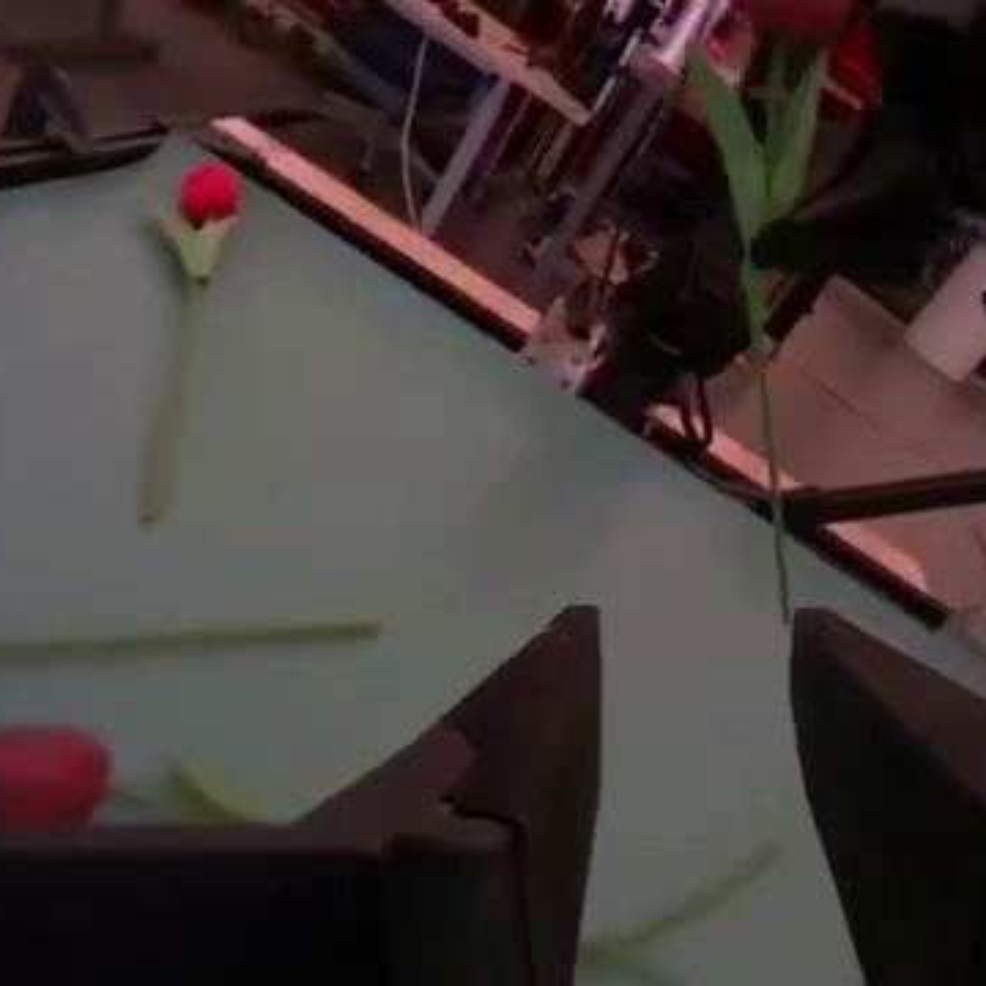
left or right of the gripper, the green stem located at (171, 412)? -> left
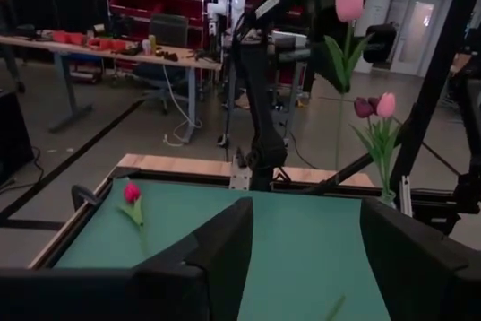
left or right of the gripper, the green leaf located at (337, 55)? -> right
